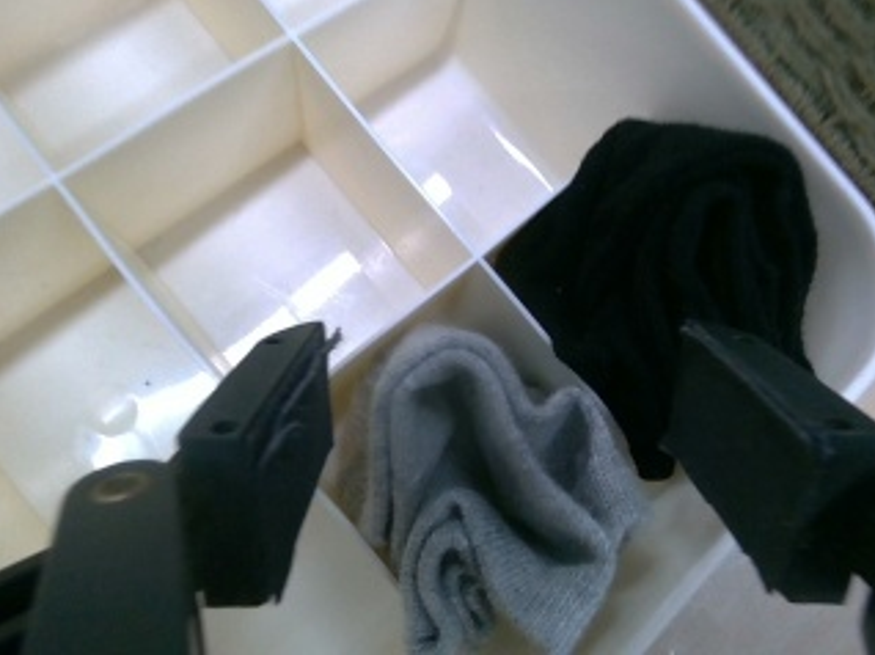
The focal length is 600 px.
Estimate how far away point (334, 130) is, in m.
0.146
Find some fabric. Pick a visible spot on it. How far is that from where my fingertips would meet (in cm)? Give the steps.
Where the fingertips would meet: pixel (501, 358), depth ~ 11.2 cm
Fabric: pixel (670, 240), depth ~ 11.6 cm
Forward = object depth - fingertip depth = 11.6 - 11.2 = 0.4 cm
Right of the fingertips ~ 3.3 cm
Down from the fingertips ~ -2.3 cm
Straight-line distance = sqrt(forward**2 + right**2 + down**2) = sqrt(0.4**2 + 3.3**2 + (-2.3)**2) = 4.0 cm
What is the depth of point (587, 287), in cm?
13.1
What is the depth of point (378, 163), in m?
0.137
